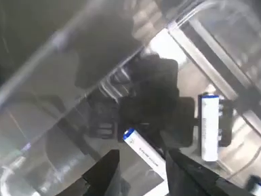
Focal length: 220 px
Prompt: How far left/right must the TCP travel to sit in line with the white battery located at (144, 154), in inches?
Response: 0.2 inches to the right

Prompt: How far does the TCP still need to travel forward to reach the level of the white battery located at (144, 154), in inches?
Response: 1.5 inches

